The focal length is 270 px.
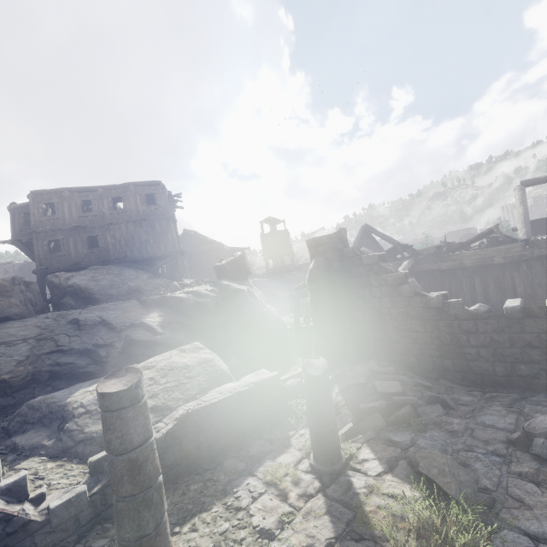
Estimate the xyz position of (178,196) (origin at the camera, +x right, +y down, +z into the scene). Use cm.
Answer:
(-868, -705, 2492)

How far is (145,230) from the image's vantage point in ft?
69.7

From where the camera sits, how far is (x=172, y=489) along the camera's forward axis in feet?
19.1

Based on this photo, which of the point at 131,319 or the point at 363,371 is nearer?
the point at 363,371

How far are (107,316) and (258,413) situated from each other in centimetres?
975

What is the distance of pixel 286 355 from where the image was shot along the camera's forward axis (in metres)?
16.7

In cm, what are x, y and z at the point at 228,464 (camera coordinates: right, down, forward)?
(-105, 449, 643)

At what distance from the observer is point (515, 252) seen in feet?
39.1

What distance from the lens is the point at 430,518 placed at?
159 inches

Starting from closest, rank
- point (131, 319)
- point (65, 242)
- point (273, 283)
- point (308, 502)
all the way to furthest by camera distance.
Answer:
1. point (308, 502)
2. point (131, 319)
3. point (65, 242)
4. point (273, 283)

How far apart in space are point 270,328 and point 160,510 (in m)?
13.0

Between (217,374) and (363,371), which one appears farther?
(217,374)

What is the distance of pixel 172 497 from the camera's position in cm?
556

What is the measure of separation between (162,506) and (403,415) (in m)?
5.87

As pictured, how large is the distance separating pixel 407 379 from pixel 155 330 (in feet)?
36.2

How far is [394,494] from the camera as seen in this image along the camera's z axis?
4684 mm

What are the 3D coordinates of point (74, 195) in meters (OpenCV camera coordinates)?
(-14.71, -5.79, 20.25)

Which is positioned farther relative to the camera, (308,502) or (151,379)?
(151,379)

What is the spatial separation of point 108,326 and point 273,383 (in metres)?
9.17

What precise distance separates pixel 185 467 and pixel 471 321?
8644 mm

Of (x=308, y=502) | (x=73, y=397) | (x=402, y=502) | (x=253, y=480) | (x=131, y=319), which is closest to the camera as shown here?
(x=402, y=502)

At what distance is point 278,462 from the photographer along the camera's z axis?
20.4 feet

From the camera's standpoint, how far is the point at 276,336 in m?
16.8
